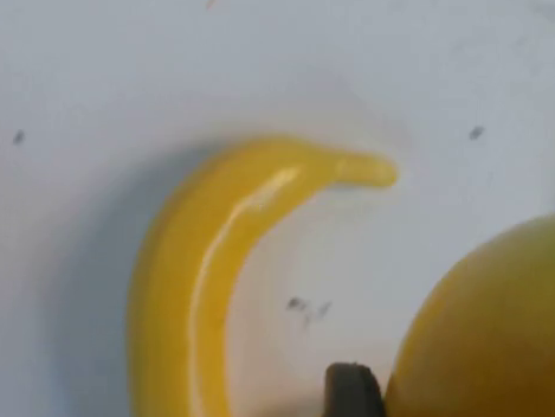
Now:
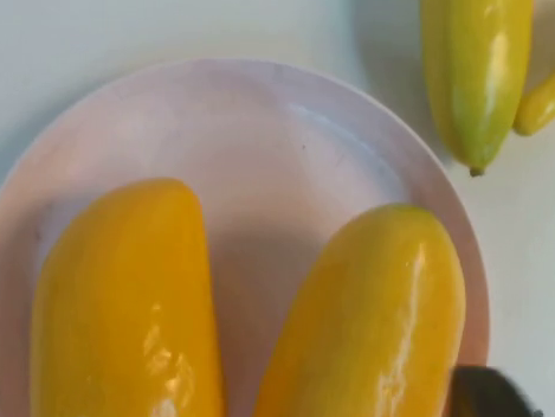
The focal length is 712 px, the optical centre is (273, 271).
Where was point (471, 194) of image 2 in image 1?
out of view
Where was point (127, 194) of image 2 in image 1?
out of view
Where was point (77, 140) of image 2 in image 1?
out of view
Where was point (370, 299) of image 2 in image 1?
out of view
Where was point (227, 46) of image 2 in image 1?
out of view
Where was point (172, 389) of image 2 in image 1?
out of view
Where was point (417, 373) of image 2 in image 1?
out of view
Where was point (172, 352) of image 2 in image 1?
out of view
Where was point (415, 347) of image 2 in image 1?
out of view
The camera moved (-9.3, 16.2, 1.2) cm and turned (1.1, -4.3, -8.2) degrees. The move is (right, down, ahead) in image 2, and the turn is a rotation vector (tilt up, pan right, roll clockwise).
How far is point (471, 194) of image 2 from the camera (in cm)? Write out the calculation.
Match in image 1: out of view, so can't triangulate
Depth by eye ≈ 27.3 cm
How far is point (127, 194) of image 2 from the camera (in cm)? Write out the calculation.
Match in image 1: out of view, so can't triangulate
Depth by eye ≈ 24.1 cm
